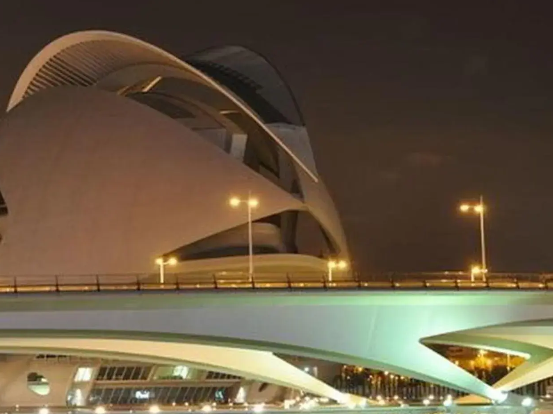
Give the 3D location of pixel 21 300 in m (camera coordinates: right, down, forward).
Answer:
(-11.06, 4.06, 49.14)

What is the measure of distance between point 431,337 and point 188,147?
68.7 ft

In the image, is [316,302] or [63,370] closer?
[316,302]

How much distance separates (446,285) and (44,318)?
19.0 m

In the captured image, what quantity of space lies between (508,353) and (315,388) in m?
19.6

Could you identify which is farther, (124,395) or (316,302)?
(124,395)

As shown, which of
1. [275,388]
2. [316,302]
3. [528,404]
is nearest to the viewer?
[316,302]

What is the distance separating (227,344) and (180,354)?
656 centimetres

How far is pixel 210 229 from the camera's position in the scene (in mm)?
71628

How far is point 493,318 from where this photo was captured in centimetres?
5832

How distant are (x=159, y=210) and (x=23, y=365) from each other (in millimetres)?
12863

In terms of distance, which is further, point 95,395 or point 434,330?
point 95,395

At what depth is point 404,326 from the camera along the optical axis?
57.2 meters

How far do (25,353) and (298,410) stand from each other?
16630mm

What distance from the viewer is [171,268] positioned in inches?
2851

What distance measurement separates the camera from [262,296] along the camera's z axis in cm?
5266

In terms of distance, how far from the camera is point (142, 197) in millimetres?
72085

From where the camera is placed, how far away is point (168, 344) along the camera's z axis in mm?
58128

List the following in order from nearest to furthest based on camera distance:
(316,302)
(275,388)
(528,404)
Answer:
1. (316,302)
2. (528,404)
3. (275,388)

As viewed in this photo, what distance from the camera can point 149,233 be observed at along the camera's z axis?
7149 centimetres

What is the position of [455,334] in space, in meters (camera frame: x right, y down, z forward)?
(9.96, 7.15, 64.91)

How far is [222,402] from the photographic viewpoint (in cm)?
7794

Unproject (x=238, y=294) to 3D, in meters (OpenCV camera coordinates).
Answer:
(-1.73, 3.99, 52.17)
